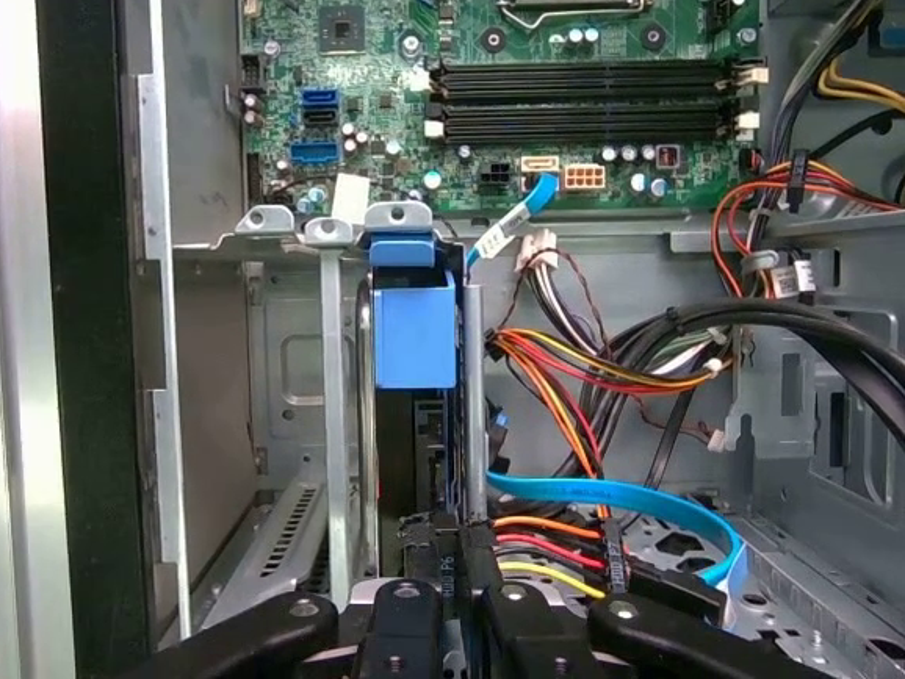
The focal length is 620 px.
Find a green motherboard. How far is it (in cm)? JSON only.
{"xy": [443, 64], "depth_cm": 29.3}
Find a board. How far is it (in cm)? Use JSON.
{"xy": [295, 36], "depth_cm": 29.7}
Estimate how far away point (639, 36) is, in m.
0.29
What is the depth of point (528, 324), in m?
0.31
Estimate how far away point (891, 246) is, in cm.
21.7
